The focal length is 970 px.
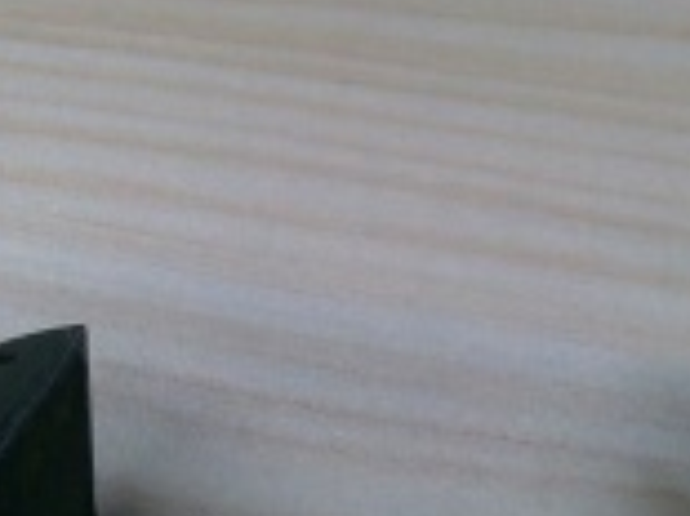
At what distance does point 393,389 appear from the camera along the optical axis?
113 mm

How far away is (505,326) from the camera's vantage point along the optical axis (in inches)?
4.65

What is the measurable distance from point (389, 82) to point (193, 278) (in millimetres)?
42

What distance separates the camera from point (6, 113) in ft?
0.445

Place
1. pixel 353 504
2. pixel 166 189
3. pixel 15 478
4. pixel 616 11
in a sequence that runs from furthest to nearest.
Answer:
pixel 616 11
pixel 166 189
pixel 353 504
pixel 15 478

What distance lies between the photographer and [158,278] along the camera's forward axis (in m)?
0.121

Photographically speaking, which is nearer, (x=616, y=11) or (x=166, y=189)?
(x=166, y=189)

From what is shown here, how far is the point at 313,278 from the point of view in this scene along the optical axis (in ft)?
0.399

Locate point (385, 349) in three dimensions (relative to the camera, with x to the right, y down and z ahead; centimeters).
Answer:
(0.5, 1.1, 11.6)

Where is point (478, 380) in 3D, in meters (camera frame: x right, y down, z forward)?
(0.016, 0.015, 0.114)

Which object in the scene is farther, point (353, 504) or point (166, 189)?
point (166, 189)

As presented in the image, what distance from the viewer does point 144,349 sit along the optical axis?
11.5 centimetres

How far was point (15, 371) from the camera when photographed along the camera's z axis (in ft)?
0.257

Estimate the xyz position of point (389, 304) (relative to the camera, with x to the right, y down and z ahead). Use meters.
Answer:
(0.005, 0.006, 0.120)

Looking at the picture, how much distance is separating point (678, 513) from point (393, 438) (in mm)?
32

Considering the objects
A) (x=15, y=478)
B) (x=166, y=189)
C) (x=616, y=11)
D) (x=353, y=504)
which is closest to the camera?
(x=15, y=478)

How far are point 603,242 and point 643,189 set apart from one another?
11mm

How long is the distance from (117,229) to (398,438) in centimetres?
4.5

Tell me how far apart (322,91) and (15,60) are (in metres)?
0.045

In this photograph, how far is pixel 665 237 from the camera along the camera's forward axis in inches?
4.99

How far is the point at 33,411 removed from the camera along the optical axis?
74 millimetres

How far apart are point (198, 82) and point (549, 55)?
51 millimetres
